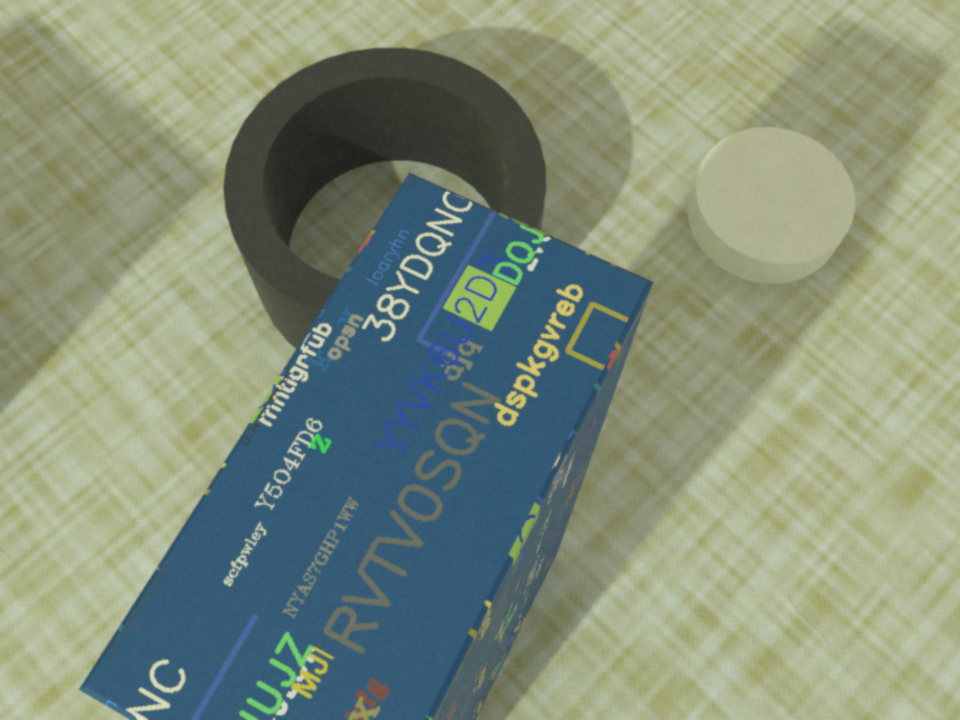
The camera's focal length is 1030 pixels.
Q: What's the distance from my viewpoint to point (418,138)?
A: About 363 mm
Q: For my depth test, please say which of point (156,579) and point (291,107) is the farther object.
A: Point (291,107)
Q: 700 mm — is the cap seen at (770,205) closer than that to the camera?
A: Yes
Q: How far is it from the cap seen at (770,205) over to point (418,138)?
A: About 125 mm
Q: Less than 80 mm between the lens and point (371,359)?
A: No
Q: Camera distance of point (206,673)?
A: About 128 mm
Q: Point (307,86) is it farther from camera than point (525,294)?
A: Yes
